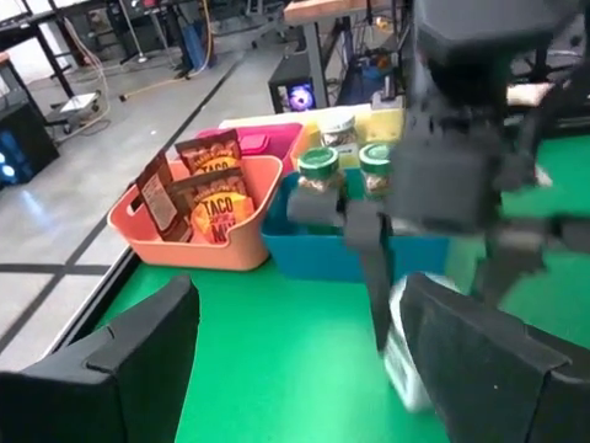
Is the point at <301, 250> at a shallower depth than the point at <65, 199>?
A. Yes B. No
A

Which is the more distant of the point at <492, 115> and the point at <588, 198>?
A. the point at <588, 198> B. the point at <492, 115>
A

Quick one: how much further out is the point at <86, 140> than the point at <432, 324>?
A. 3.608m B. 2.068m
A

